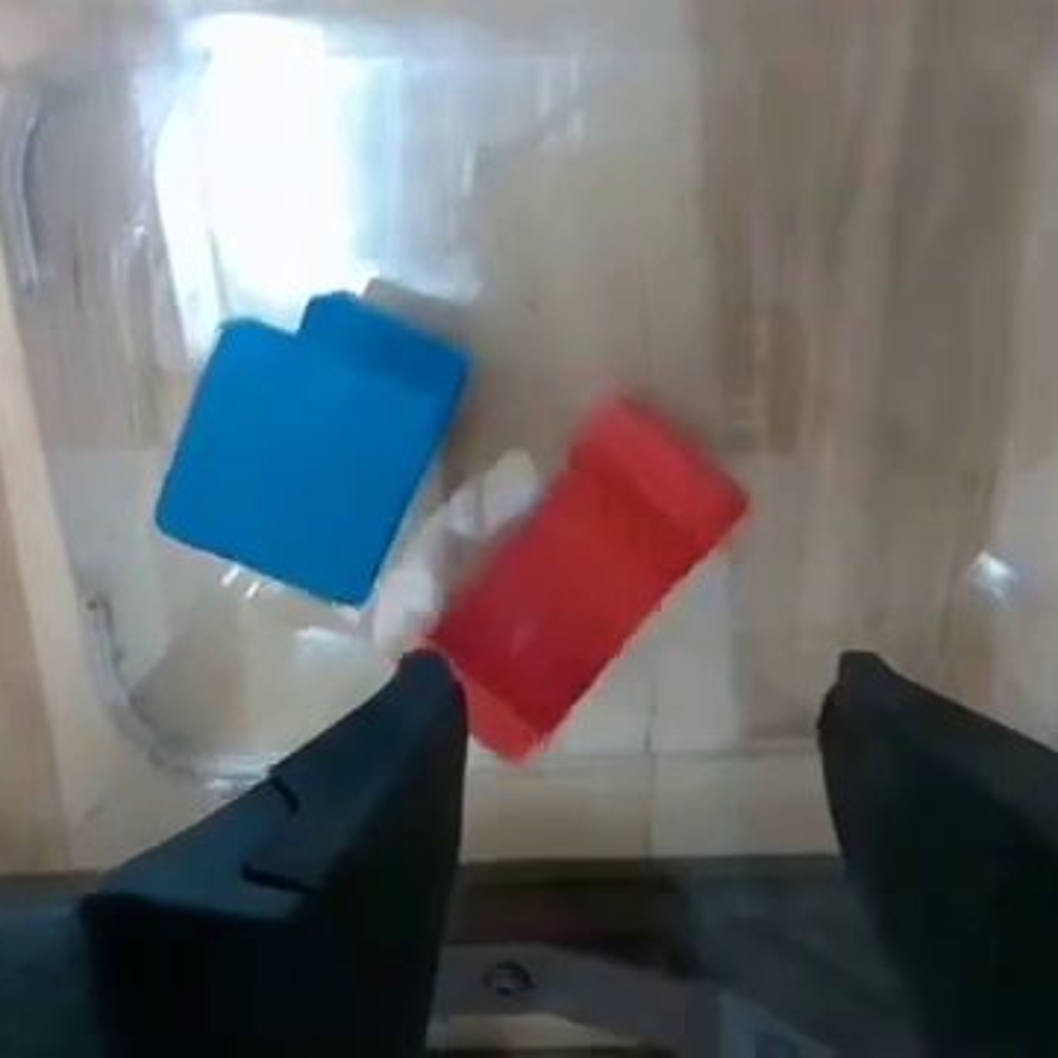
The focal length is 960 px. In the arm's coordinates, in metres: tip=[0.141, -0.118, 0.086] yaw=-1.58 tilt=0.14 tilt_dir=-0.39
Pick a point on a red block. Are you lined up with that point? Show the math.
Red block: at (580, 574)
Spot straight below the gripper: (600, 591)
Offset right in the picture: about -0.003 m
Offset up in the picture: about 0.003 m
Picture right, in the arm's axes = (cos(yaw), sin(yaw)) = (cos(-1.58), sin(-1.58)) = (-0.009, -1.000)
Picture up, in the arm's axes = (-sin(yaw), cos(yaw)) = (1.000, -0.009)
Move = offset right * picture right + offset up * picture up = -0.003 * (-0.009, -1.000) + 0.003 * (1.000, -0.009) = (0.003, 0.003) m
Target = tip + move = (0.141, -0.118) + (0.003, 0.003) = (0.144, -0.115) m
Length of the move = sqrt(0.003^2 + 0.003^2) = 0.004 m
Lined up (within 0.02 m)? 0.004 < 0.02, so yes
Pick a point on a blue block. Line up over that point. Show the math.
Blue block: at (310, 442)
Spot straight below the gripper: (600, 591)
Offset right in the picture: about -0.039 m
Offset up in the picture: about 0.029 m
Picture right, in the arm's axes = (cos(yaw), sin(yaw)) = (cos(-1.58), sin(-1.58)) = (-0.009, -1.000)
Picture up, in the arm's axes = (-sin(yaw), cos(yaw)) = (1.000, -0.009)
Move = offset right * picture right + offset up * picture up = -0.039 * (-0.009, -1.000) + 0.029 * (1.000, -0.009) = (0.029, 0.039) m
Target = tip + move = (0.141, -0.118) + (0.029, 0.039) = (0.170, -0.079) m
Length of the move = sqrt(0.029^2 + 0.039^2) = 0.049 m
Lined up before the move (within 0.02 m)? 0.049 >= 0.02, so no
